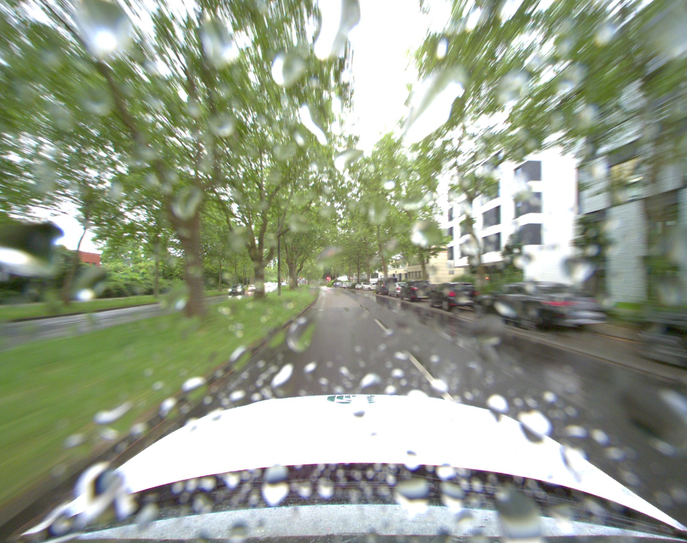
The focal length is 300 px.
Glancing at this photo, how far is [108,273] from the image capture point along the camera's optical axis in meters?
44.2

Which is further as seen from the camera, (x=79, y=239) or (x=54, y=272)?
(x=54, y=272)

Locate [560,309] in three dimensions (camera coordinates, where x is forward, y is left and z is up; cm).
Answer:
(775, -574, -101)

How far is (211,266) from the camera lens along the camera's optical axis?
6250cm

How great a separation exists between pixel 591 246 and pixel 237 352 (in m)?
21.0

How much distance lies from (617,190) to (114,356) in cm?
1610

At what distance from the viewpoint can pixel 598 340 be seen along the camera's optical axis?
6.96m

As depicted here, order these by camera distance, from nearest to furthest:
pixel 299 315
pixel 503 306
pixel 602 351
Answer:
pixel 602 351 → pixel 503 306 → pixel 299 315

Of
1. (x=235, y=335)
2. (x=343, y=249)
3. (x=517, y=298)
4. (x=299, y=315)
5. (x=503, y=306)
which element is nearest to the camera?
(x=235, y=335)

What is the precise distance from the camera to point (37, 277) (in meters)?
28.7

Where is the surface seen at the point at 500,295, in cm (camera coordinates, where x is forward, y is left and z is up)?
(1019, -544, -85)

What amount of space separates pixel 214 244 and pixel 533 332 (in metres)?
39.5

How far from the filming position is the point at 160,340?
6.74 meters

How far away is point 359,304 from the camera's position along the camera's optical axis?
20.4m

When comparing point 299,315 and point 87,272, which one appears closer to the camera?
point 299,315

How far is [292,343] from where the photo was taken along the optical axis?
7.77 meters

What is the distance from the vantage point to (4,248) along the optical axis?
22.7 metres

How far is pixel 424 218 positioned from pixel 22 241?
1335 inches

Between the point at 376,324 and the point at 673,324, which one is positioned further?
the point at 376,324

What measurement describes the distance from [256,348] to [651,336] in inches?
310

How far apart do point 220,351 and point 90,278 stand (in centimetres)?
4091

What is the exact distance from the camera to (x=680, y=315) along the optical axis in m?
4.79

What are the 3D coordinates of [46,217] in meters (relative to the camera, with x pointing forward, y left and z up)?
(22.37, 21.95, 3.93)
